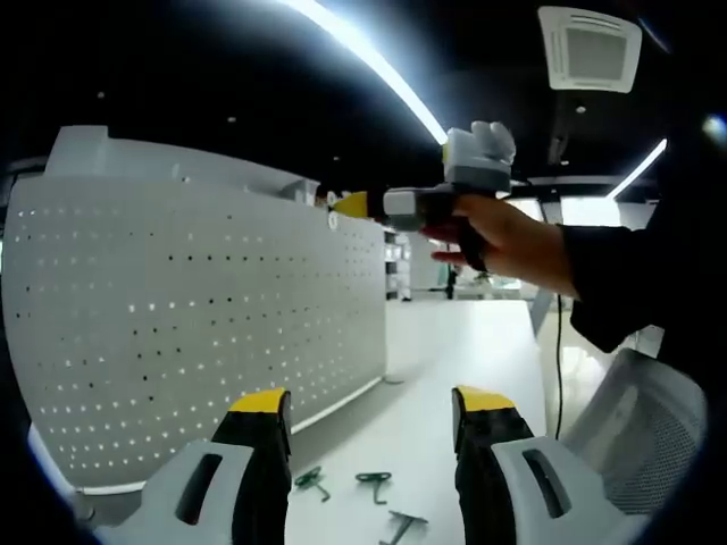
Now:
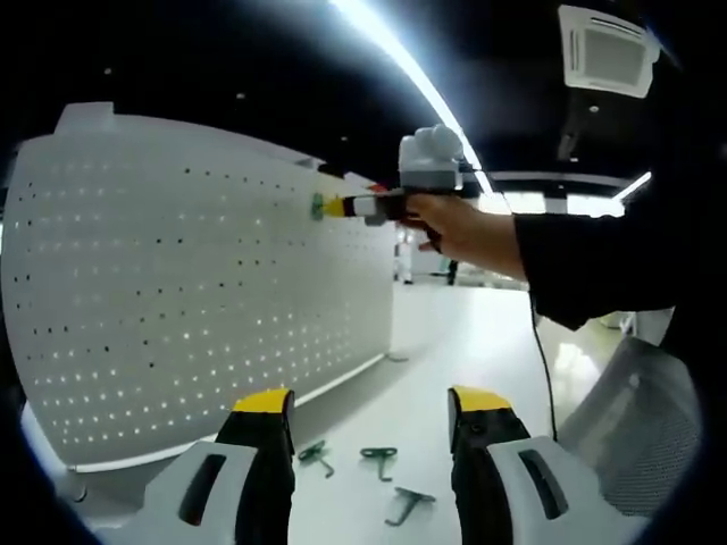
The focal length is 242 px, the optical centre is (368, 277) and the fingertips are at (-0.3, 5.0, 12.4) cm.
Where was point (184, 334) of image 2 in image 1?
[182, 369]
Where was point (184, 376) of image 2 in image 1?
[183, 407]
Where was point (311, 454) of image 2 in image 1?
[308, 480]
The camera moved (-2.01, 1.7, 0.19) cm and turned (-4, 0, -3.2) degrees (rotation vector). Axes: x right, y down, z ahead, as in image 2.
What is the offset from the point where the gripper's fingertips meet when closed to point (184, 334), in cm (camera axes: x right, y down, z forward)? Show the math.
Match in image 1: (182, 369)
Lens distortion: too large to triangulate
Estimated depth ≈ 20.4 cm
Right of the camera ≈ -20.2 cm
Down from the camera ≈ 6.2 cm
From the fingertips = (right, down, depth) - fingertips = (-20.2, 6.2, 20.4) - (-0.3, 5.0, 12.4) = (-19.9, 1.2, 8.0) cm
Is that point where the fingertips would close? no
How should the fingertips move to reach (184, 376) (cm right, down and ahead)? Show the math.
Match in image 1: (183, 407)
Lens distortion: too large to triangulate
Estimated depth ≈ 19.9 cm
Right of the camera ≈ -20.9 cm
Down from the camera ≈ 11.2 cm
From the fingertips = (right, down, depth) - fingertips = (-20.9, 11.2, 19.9) - (-0.3, 5.0, 12.4) = (-20.6, 6.2, 7.5) cm
Is that point where the fingertips would close? no
